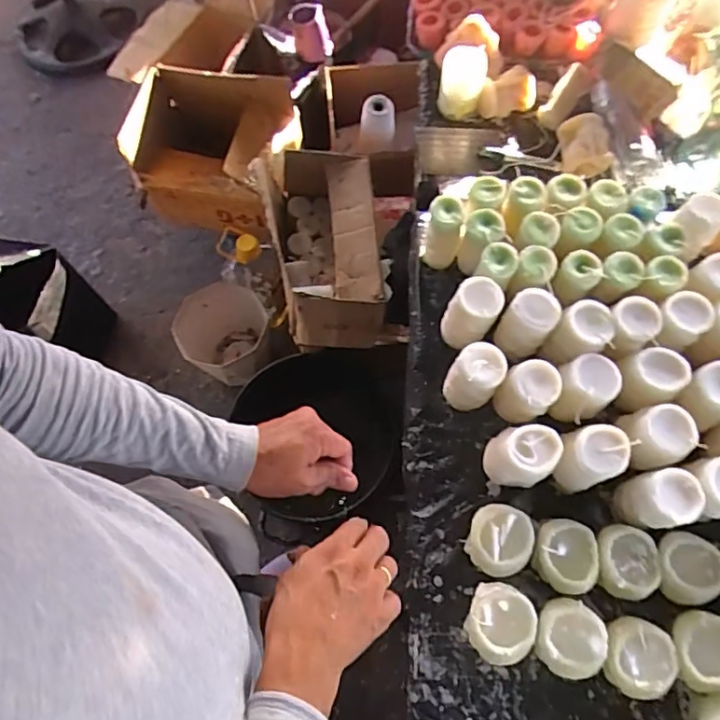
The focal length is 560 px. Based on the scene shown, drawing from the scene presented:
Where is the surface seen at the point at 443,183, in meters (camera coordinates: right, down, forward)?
(0.131, -0.277, 0.869)

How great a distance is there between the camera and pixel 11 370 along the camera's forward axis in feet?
1.424

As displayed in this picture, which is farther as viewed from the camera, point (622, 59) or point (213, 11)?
point (213, 11)

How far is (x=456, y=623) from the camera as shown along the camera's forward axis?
0.657 metres

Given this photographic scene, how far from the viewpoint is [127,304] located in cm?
151.9

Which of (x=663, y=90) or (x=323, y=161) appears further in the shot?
(x=323, y=161)

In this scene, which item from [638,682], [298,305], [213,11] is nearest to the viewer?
[638,682]

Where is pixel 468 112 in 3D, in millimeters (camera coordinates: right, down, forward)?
(179, -409, 911)

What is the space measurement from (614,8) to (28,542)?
1149 mm

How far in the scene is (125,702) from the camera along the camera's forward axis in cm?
27.5

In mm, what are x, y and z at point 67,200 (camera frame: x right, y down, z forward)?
(-849, -463, 1624)

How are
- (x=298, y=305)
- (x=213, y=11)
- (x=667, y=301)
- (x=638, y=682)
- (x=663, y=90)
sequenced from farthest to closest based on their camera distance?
(x=213, y=11)
(x=298, y=305)
(x=663, y=90)
(x=667, y=301)
(x=638, y=682)

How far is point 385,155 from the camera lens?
4.338ft

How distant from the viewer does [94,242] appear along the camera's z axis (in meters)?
1.601

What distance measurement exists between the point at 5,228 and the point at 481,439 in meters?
1.556

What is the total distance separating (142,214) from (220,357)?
0.513 meters

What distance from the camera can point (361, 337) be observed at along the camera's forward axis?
108.9cm

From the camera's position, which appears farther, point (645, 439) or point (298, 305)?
point (298, 305)

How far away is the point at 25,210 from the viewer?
1.618m

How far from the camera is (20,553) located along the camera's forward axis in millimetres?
248

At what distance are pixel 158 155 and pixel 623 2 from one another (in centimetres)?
105.4

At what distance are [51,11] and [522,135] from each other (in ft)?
5.370

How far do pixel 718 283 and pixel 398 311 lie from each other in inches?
24.44
